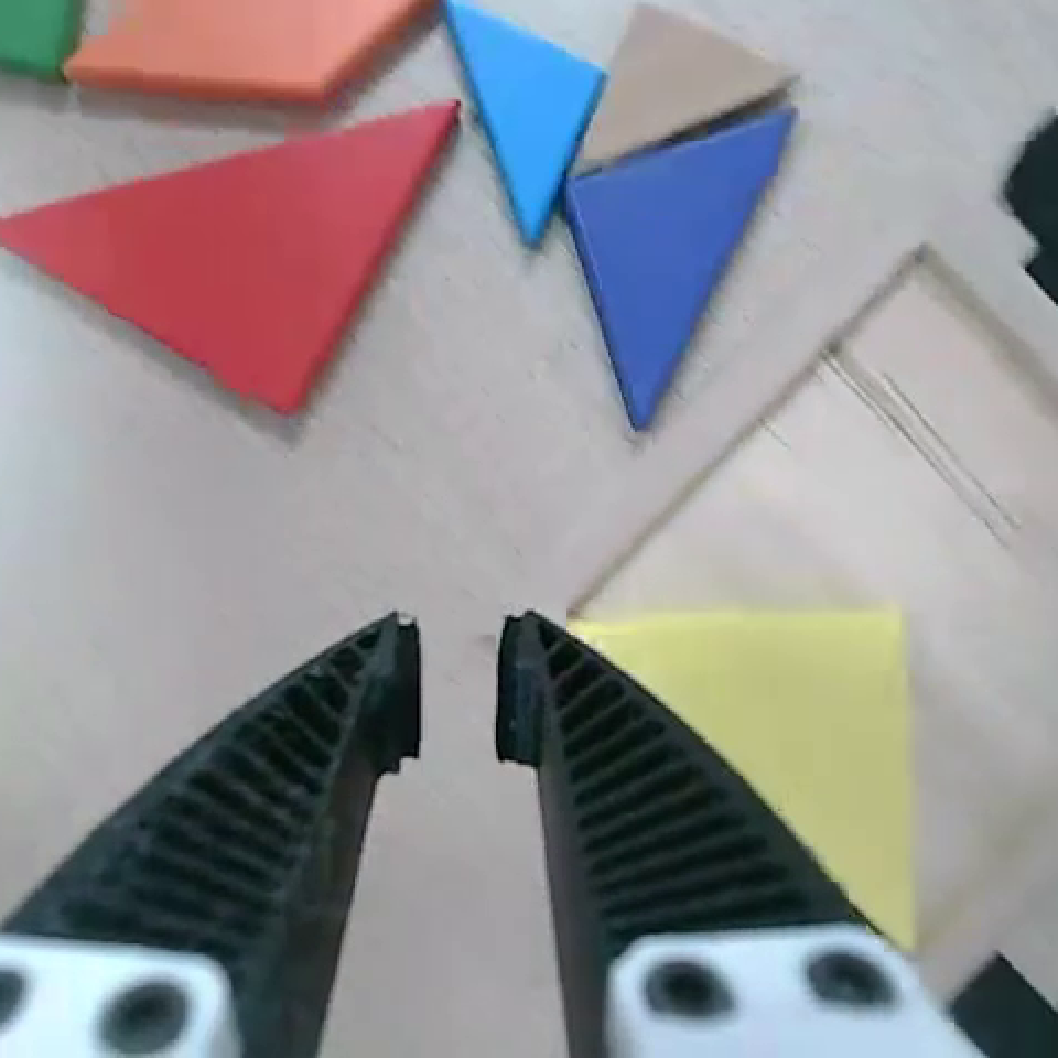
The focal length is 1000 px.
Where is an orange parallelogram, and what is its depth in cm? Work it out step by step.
Location: (232, 45)
Endpoints: (76, 52), (380, 52)
Size in pixels = 380 - 76 = 304 px
True size ≈ 5.9 cm
Depth = focal length · true size / size in pixels = 1000 · 5.9 / 304 = 19.4 cm
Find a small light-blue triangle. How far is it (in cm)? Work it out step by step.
Location: (525, 100)
Endpoints: (482, 126), (602, 83)
Size in pixels = √((602 - 482)² + (126 - 83)²) = 127 px
True size ≈ 2.5 cm
Depth = focal length · true size / size in pixels = 1000 · 2.5 / 127 = 19.7 cm
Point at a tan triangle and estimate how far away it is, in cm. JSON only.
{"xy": [684, 78], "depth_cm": 19.6}
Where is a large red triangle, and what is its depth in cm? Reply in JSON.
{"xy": [243, 243], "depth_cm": 19.8}
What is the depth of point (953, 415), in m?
0.204
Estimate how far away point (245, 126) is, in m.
0.199
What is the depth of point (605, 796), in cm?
9.9
